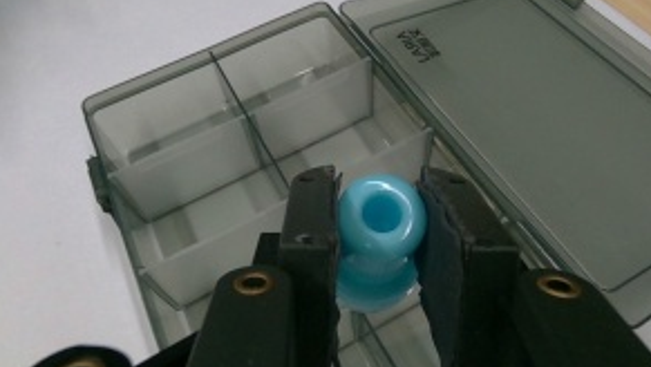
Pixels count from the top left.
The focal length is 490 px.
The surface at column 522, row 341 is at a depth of 6.1 centimetres.
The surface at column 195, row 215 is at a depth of 23.6 centimetres.
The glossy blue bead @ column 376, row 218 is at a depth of 8.6 centimetres.
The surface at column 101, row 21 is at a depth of 32.3 centimetres.
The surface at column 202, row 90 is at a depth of 25.2 centimetres.
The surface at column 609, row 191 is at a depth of 21.8 centimetres.
